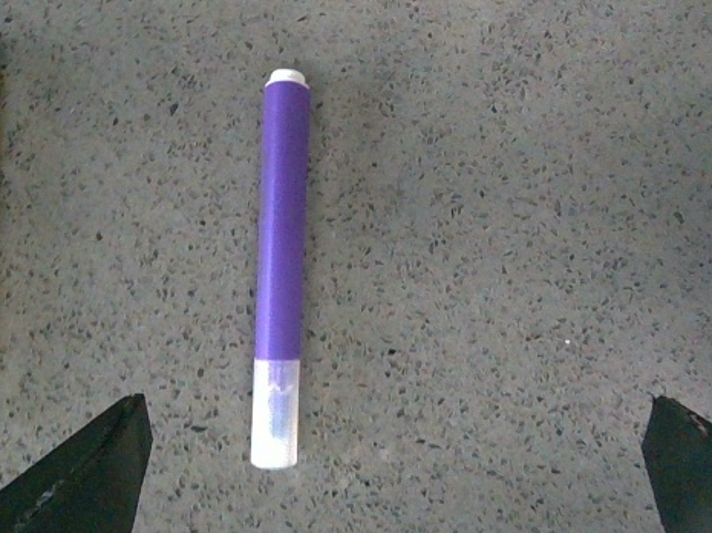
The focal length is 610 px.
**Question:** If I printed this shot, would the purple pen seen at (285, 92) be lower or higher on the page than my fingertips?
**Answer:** The purple pen seen at (285, 92) is higher in the shot.

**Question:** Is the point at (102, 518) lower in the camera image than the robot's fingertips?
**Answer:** Yes.

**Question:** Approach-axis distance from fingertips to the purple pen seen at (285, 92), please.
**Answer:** 13.2 centimetres from the fingertips.

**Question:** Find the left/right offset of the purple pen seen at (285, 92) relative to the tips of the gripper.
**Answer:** 2.5 centimetres to the left or so.

